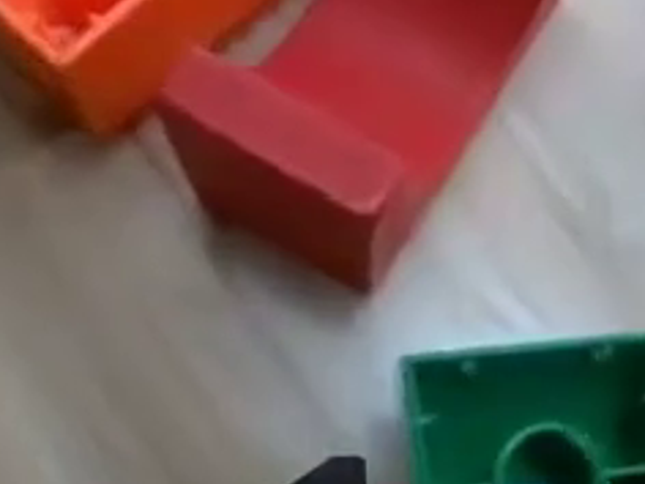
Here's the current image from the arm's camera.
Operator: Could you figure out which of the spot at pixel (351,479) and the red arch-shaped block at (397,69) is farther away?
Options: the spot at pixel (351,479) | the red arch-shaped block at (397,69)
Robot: the red arch-shaped block at (397,69)
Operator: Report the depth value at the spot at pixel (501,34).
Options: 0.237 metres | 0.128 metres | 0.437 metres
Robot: 0.128 metres
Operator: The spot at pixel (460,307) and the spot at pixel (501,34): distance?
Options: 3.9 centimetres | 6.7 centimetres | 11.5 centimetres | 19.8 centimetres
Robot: 3.9 centimetres
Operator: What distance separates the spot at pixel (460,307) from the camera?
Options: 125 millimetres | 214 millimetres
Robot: 125 millimetres
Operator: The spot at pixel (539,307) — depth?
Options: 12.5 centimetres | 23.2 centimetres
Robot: 12.5 centimetres
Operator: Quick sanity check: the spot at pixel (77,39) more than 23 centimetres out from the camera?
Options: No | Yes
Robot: No
